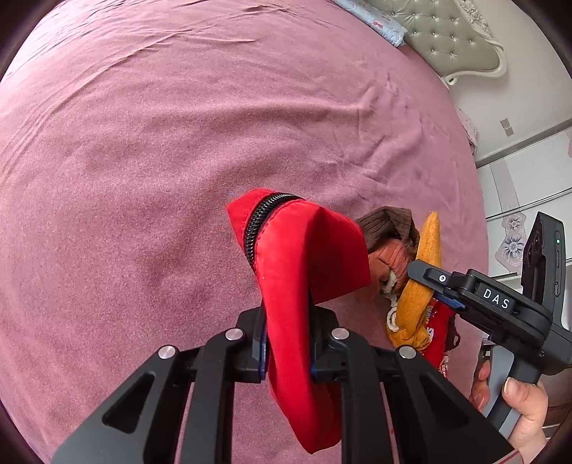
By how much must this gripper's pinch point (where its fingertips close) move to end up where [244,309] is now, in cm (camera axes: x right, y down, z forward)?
(-3.1, 1.6, 2.1)

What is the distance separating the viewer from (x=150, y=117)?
144 mm

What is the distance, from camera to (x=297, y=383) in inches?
2.59

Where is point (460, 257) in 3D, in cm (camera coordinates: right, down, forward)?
(35.0, 3.8, 34.2)

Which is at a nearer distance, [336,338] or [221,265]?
[336,338]

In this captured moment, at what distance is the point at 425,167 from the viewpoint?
34.1 centimetres

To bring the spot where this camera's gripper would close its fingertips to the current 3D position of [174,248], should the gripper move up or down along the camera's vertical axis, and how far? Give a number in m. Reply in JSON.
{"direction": "up", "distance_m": 0.028}

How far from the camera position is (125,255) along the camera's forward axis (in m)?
0.121

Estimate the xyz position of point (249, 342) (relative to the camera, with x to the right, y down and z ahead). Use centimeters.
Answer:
(-1.4, 3.9, 7.5)

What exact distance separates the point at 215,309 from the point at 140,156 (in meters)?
0.132

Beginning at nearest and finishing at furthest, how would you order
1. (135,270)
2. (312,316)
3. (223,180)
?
(312,316) → (135,270) → (223,180)

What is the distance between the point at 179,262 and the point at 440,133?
0.717 meters

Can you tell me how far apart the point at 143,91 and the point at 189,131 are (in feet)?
0.255

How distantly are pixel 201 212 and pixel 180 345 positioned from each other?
9.7 centimetres

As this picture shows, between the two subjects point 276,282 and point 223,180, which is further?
point 223,180

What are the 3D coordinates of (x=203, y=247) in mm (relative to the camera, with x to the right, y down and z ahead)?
(-59, 6, 148)

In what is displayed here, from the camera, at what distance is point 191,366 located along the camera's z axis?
0.217 ft

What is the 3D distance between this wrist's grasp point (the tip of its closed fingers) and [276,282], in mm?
55

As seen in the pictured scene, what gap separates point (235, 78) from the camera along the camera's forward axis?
0.195 metres

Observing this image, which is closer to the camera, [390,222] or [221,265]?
[221,265]

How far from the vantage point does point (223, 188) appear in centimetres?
16.2

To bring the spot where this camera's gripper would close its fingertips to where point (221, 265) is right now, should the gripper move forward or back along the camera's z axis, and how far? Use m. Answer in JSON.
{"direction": "forward", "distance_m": 0.020}

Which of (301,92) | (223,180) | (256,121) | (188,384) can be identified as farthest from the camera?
(301,92)

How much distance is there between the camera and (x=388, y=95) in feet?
1.195

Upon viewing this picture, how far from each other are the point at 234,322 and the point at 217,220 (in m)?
0.075

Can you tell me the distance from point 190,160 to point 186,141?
0.065ft

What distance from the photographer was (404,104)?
15.44 inches
